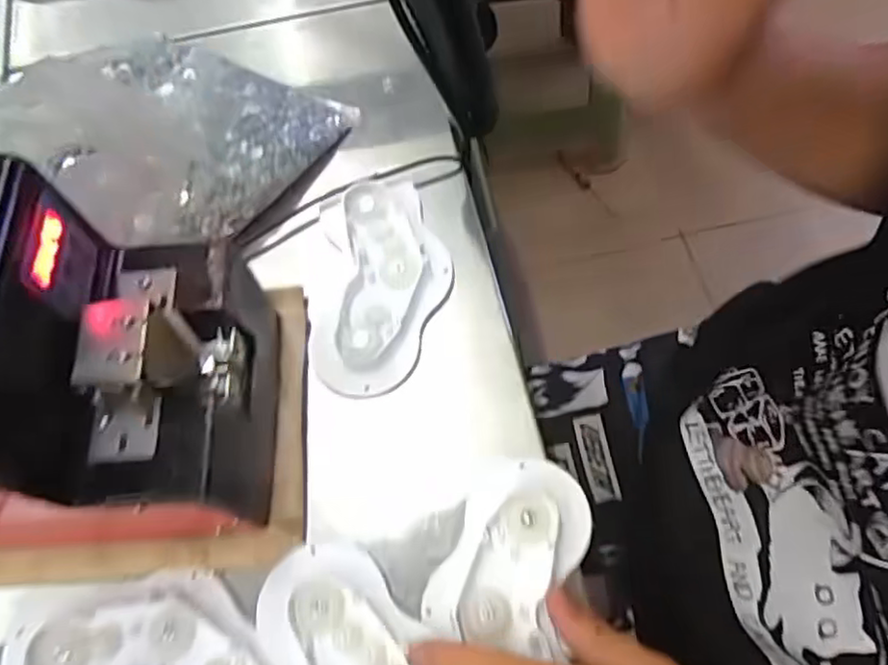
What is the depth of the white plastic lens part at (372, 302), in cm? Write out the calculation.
Opposite edges: (374, 179), (374, 399)
True size ≈ 13.1 cm
Apparent size = 399 - 179 = 220 px
Focal length ≈ 650 px
Depth = focal length * true size / apparent size = 650 * 13.1 / 220 = 38.7 cm
